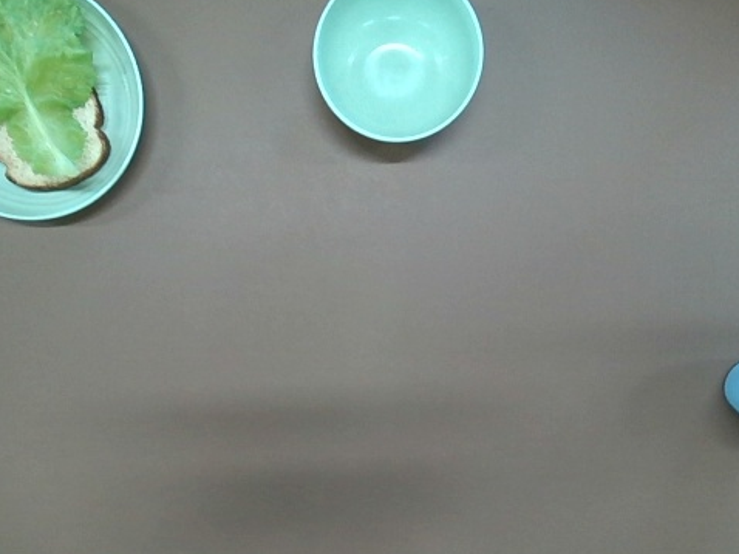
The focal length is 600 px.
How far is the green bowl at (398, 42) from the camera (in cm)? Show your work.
Real size: about 13.6 cm
Edges: (314, 59), (483, 59)
Apparent size = 483 - 314 = 169 px
Distance = focal length * real size / apparent size = 600 * 13.6 / 169 = 48.3 cm
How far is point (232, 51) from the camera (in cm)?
51.8
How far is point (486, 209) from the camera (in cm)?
54.1
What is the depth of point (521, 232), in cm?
54.5
